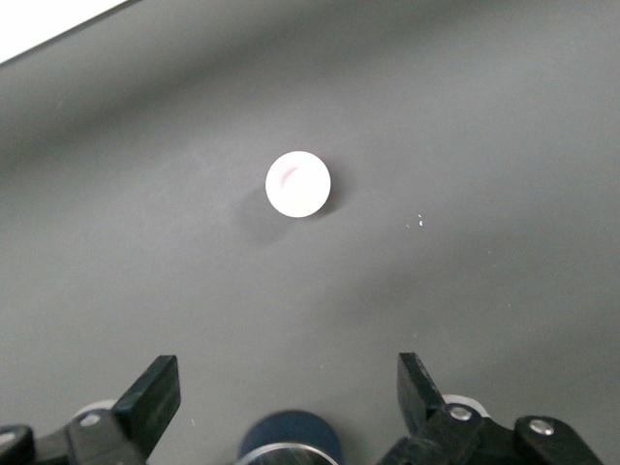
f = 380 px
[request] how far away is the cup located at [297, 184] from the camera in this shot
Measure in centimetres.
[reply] Somewhere near 46.4 centimetres.
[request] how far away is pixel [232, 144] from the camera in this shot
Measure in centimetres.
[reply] Somewhere near 51.7 centimetres.
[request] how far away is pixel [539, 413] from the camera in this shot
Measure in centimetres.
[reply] Somewhere near 57.2 centimetres.
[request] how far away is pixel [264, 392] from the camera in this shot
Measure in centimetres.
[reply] Somewhere near 55.7 centimetres.
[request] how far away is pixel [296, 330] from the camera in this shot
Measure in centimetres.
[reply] Somewhere near 54.8 centimetres.
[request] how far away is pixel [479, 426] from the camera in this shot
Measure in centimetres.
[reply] Somewhere near 10.0 centimetres.
